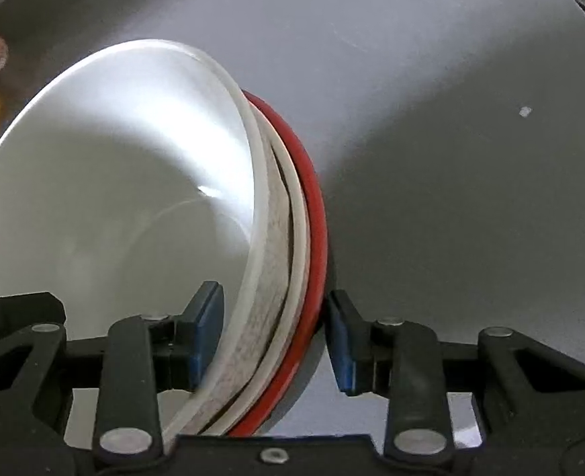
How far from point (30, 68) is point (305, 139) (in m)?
0.34

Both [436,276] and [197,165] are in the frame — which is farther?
[436,276]

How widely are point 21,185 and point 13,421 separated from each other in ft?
0.49

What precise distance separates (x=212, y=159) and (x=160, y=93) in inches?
1.26

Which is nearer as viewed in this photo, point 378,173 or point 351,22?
point 378,173

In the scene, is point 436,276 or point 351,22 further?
point 351,22

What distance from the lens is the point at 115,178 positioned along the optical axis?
194 millimetres

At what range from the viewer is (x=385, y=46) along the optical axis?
0.32m

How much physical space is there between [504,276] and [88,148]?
0.21 metres

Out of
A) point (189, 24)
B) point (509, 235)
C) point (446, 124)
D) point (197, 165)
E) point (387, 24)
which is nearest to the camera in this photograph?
point (197, 165)

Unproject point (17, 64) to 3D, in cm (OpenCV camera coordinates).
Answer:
(-31.0, -18.8, 47.3)

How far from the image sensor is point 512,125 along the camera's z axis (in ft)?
0.88

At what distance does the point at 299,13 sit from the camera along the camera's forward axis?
0.35 meters

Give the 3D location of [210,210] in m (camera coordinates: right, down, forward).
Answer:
(-0.033, -0.011, 0.197)

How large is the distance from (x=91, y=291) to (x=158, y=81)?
9.6cm

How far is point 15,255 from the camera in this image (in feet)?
0.60

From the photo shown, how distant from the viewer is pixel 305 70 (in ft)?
1.08

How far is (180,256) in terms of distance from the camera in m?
0.20

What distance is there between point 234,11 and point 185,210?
24.9 centimetres

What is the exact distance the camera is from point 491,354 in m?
0.08

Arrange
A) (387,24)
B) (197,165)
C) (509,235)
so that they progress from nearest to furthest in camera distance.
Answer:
(197,165), (509,235), (387,24)

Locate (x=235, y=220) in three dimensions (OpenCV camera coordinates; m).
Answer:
(-0.022, -0.007, 0.191)

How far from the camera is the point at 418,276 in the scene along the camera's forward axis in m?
0.26
